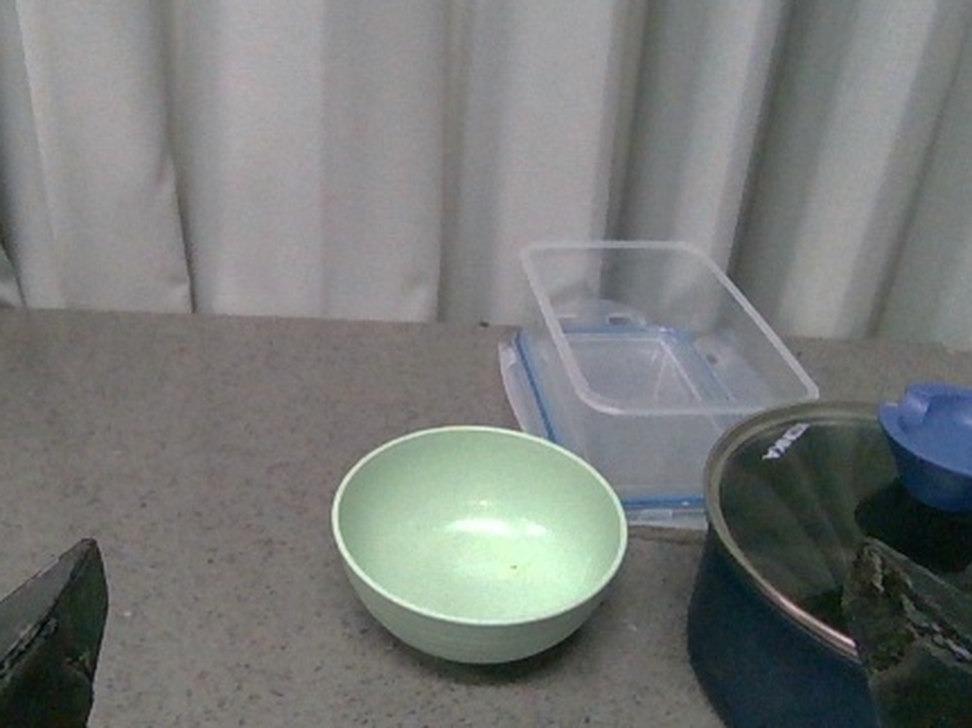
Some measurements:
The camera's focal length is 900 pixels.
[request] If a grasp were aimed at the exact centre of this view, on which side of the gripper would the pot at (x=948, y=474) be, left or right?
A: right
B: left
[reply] A: right
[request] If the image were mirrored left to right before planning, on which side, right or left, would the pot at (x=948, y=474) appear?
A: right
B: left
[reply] B: left
